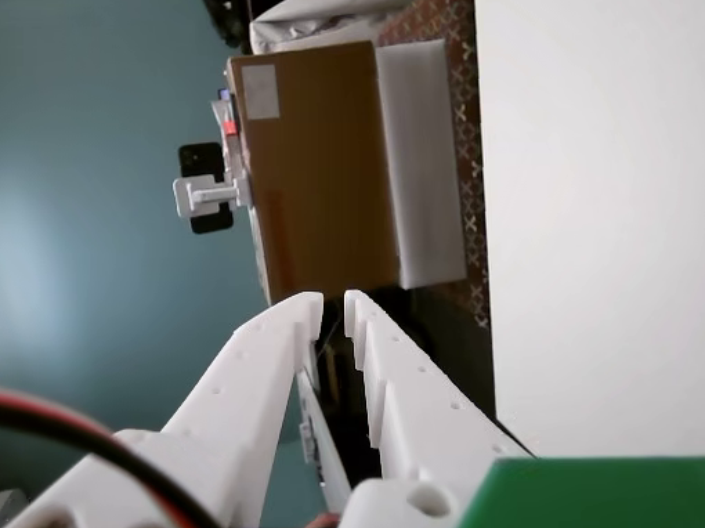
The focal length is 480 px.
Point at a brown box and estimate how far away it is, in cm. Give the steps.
Location: (310, 112)
Edges: (299, 51), (328, 297)
Span in pixels = √((328 − 299)² + (297 − 51)²) = 248 px
Real span ≈ 45.3 cm
Distance = focal length × real span ÷ span in pixels = 480 × 45.3 ÷ 248 = 87.7 cm
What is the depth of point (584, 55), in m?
0.328
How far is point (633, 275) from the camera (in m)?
0.324
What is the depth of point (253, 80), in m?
0.761
